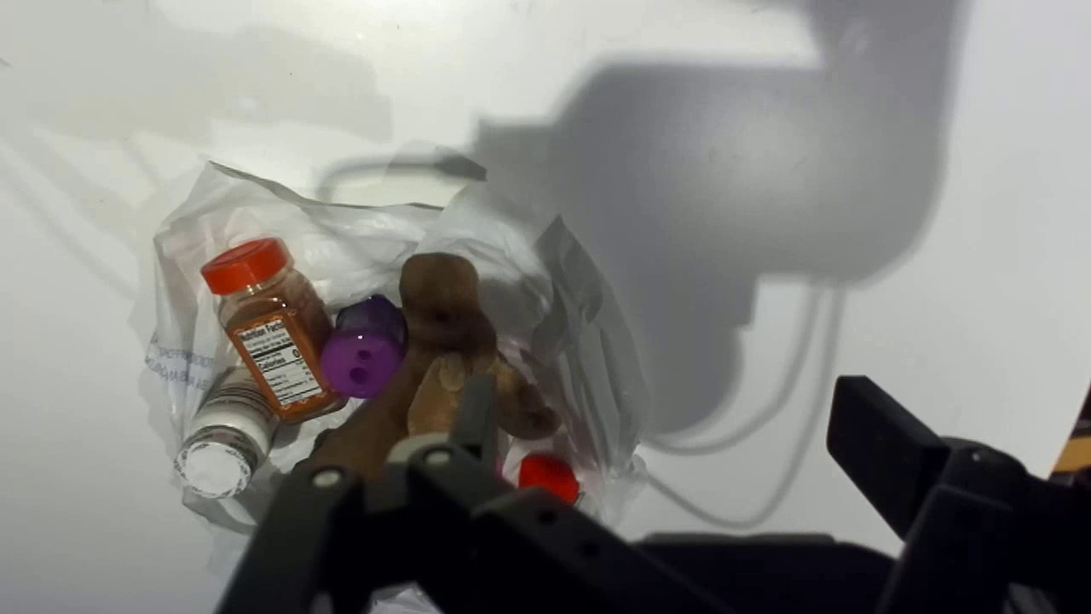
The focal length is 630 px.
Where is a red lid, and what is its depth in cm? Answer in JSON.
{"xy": [247, 264], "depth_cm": 34.0}
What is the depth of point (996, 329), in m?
0.461
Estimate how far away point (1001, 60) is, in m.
0.378
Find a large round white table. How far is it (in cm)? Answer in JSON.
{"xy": [1023, 255], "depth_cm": 43.6}
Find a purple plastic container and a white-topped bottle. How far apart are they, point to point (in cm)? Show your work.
Purple plastic container: pixel (366, 349), depth ≈ 34.9 cm
White-topped bottle: pixel (229, 438), depth ≈ 34.0 cm
Difference in the image plane ≈ 8.6 cm
Depth difference = 34.9 - 34.0 = 0.9 cm
Distance = sqrt(difference in the image plane^2 + depth difference^2) = sqrt(8.6^2 + 0.9^2) = 8.6 cm
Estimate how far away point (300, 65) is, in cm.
34.1
